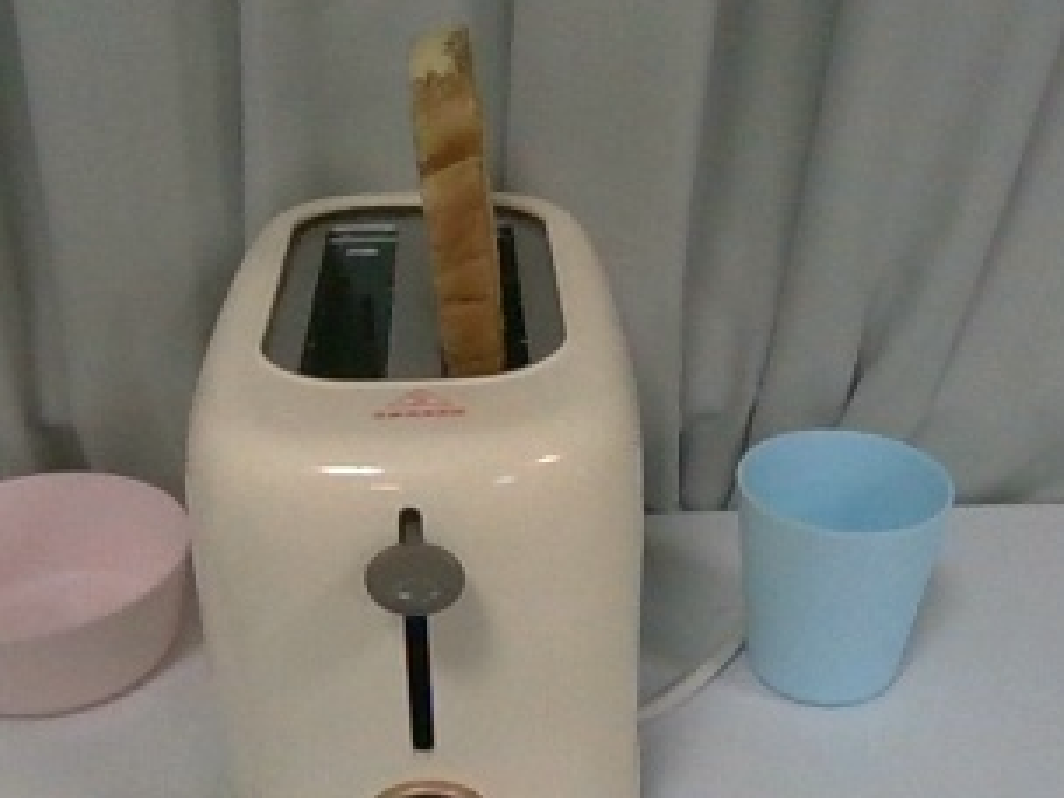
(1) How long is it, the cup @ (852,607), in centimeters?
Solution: Around 10.3 centimeters, longest side.
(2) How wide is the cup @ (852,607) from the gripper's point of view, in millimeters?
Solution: 66 millimeters or so.
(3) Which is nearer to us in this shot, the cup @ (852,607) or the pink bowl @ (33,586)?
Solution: That would be the cup.
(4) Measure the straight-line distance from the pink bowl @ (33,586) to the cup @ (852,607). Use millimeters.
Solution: Estimated: 333 millimeters.
